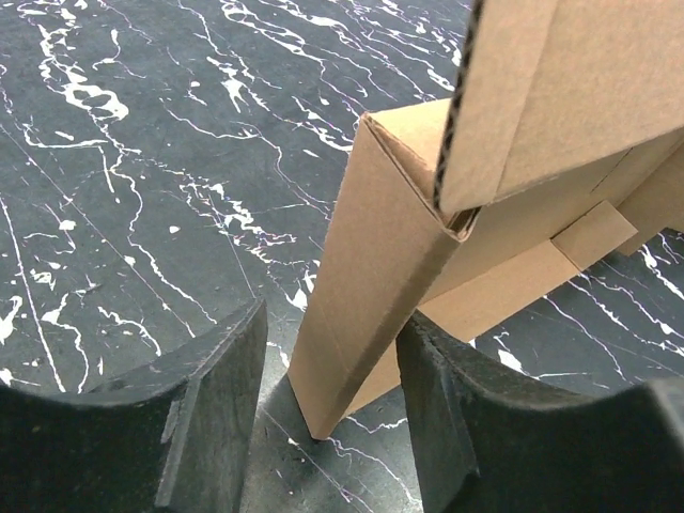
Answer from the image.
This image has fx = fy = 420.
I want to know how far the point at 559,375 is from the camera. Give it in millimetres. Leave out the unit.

217

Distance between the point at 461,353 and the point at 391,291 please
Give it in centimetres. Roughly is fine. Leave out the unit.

2

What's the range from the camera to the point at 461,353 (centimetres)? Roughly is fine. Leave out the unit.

10

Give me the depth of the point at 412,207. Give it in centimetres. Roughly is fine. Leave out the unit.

8

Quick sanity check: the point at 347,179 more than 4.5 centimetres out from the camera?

Yes

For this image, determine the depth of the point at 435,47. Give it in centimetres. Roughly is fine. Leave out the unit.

40

